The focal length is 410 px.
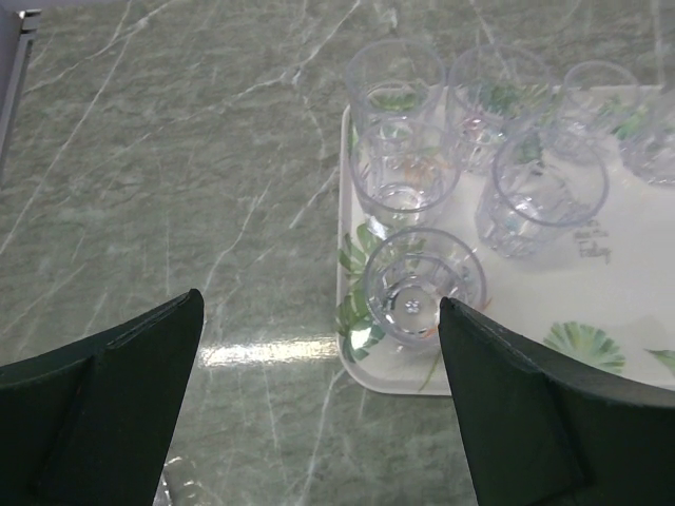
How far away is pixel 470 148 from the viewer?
0.419m

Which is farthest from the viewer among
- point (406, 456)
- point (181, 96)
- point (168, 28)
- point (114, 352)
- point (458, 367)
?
point (168, 28)

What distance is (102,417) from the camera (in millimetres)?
88

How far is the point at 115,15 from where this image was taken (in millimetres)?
513

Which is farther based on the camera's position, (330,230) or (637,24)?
(637,24)

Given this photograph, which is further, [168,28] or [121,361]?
[168,28]

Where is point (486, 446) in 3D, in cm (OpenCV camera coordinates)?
(3.7, 4.7, 10.2)

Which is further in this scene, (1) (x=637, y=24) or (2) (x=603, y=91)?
(1) (x=637, y=24)

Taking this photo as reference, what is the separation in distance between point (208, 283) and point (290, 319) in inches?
3.42

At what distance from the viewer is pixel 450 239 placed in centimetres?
30.6

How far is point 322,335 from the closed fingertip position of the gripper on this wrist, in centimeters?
22.5

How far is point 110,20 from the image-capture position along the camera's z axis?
51.0cm

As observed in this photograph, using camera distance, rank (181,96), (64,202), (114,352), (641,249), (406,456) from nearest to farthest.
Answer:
(114,352) < (406,456) < (641,249) < (64,202) < (181,96)

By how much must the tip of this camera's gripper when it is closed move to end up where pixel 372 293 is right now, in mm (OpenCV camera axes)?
(39, 16, 223)

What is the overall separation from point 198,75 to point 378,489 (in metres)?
0.464

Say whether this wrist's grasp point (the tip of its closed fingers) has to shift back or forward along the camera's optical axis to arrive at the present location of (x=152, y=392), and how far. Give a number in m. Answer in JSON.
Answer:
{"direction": "back", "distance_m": 0.039}

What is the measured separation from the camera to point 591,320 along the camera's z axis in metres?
0.355

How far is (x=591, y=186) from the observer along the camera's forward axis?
0.386m

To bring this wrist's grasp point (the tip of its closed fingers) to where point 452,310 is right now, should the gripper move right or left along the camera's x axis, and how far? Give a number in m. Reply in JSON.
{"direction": "right", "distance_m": 0.044}

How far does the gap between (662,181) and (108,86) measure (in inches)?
23.66

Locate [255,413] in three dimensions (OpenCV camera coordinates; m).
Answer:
(-0.068, 0.134, 0.348)

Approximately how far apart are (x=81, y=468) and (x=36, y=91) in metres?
0.550

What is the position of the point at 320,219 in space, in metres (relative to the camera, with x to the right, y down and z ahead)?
(-0.016, -0.035, 0.406)

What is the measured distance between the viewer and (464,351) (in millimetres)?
120

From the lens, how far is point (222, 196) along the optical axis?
420mm

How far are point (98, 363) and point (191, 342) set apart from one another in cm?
5.3

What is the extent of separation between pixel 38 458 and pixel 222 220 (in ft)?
1.160
